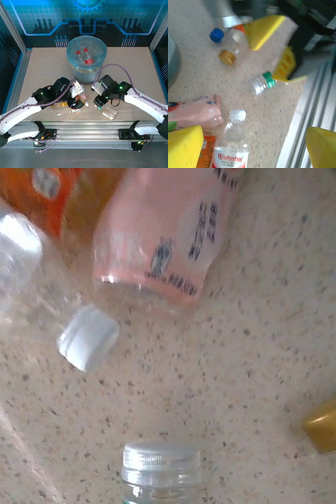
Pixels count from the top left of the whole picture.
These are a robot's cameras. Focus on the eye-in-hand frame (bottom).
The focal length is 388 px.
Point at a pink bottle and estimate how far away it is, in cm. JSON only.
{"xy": [170, 224], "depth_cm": 17.2}
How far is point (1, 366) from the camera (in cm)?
24.6
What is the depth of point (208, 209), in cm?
18.0
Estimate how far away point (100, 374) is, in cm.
23.7
